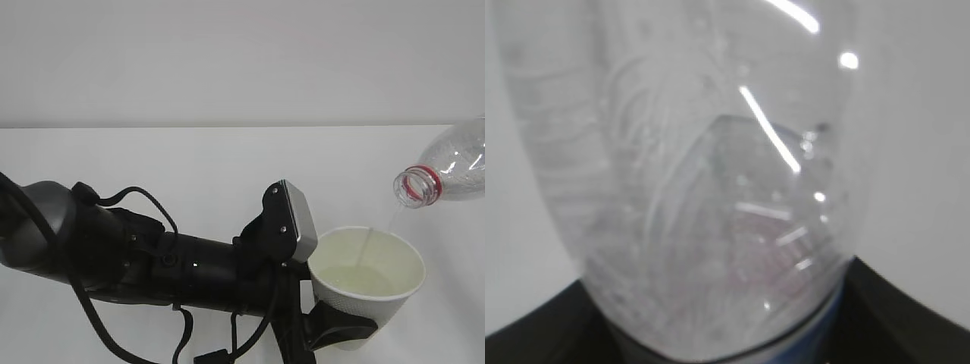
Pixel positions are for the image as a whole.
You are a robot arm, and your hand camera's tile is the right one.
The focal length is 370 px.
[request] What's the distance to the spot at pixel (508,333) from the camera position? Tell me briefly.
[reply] I'd estimate 68 mm.
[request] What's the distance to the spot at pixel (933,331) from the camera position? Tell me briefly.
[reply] I'd estimate 67 mm.
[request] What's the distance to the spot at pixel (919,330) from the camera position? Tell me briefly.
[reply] I'd estimate 68 mm.
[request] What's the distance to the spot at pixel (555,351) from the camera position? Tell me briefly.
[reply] I'd estimate 62 mm.
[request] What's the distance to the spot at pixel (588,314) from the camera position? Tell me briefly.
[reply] I'd estimate 75 mm.
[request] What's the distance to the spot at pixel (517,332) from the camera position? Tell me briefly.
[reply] I'd estimate 68 mm.
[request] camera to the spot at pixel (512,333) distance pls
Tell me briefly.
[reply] I'd estimate 68 mm.
